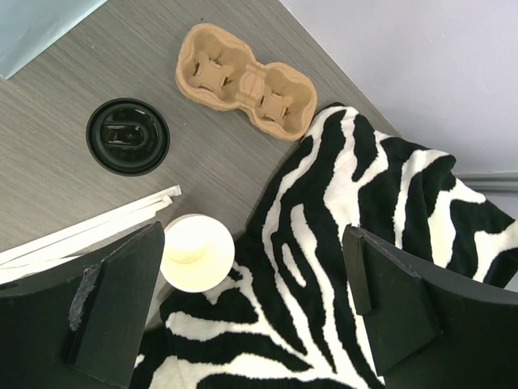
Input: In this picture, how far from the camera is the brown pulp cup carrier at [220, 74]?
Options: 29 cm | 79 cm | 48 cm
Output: 48 cm
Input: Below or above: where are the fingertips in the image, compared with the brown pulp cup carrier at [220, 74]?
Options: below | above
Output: below
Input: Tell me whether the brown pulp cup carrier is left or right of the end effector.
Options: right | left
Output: left
